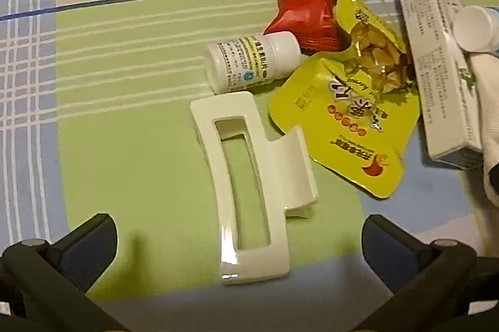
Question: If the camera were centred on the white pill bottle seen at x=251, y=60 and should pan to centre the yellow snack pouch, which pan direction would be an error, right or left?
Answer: left

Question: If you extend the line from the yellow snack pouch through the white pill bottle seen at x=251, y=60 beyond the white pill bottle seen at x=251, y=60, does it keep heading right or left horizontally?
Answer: left

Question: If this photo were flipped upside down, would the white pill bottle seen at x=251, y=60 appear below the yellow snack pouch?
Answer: yes

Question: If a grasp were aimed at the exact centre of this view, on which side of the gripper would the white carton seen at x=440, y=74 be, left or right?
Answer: right

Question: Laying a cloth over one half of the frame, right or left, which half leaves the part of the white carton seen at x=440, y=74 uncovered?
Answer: left

